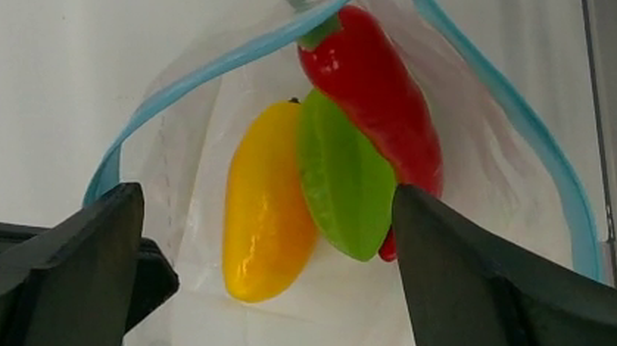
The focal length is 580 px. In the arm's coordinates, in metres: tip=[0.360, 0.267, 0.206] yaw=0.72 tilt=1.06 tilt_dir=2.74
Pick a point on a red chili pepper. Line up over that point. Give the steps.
Red chili pepper: at (349, 59)
Going straight down, the gripper lands at: (495, 169)
Gap right in the picture ≈ -0.007 m
Gap up in the picture ≈ 0.042 m
Picture right, in the arm's axes = (cos(yaw), sin(yaw)) = (cos(0.72), sin(0.72)) = (0.752, 0.659)
Picture up, in the arm's axes = (-sin(yaw), cos(yaw)) = (-0.659, 0.752)
Move = gap right × picture right + gap up × picture up = -0.007 × (0.752, 0.659) + 0.042 × (-0.659, 0.752) = (-0.033, 0.027) m
New position = tip + move = (0.360, 0.267) + (-0.033, 0.027) = (0.327, 0.294) m
Distance to move = √((-0.033)² + 0.027²) = 0.043 m
Lined up already (within 0.02 m)? 0.043 ≥ 0.02, so no
